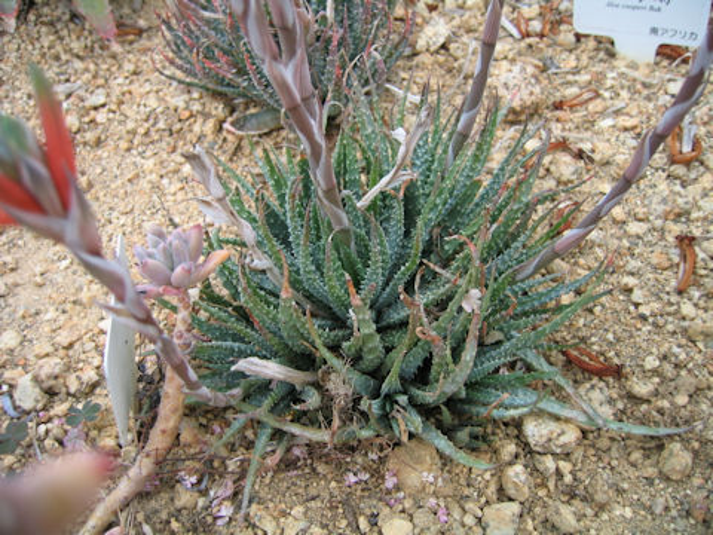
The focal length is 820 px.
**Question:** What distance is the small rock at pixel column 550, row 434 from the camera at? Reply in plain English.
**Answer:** 38.4cm, roughly.

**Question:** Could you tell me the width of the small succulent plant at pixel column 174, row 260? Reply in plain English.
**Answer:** Something like 3.4cm.

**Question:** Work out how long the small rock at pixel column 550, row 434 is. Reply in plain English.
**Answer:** around 2.7cm

